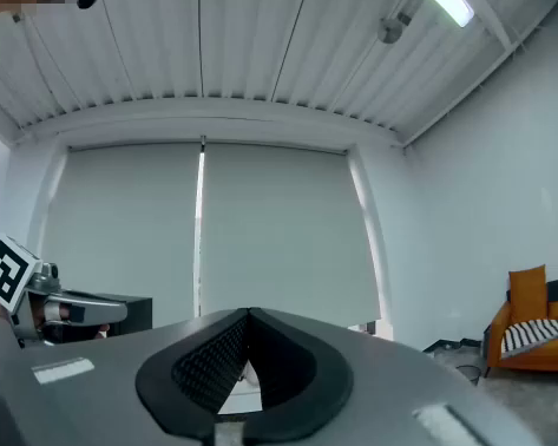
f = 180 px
Would you say point (316, 137) lies more than 2.9 m from where the camera is? Return a boolean. Answer: False
Check which of point (250, 269) and point (321, 209) is farther from the camera. Answer: point (321, 209)
Depth to point (96, 221), please. I need it in meters. Number only. Answer: 1.17
How far back from the lens is point (211, 133)? I need it in meters. Number only. Answer: 1.69
Depth estimate for point (402, 312), please. I need it in meters. Number only. Answer: 1.57
Distance of point (185, 211) from the lens? I need it in meters. Number only. Answer: 1.46
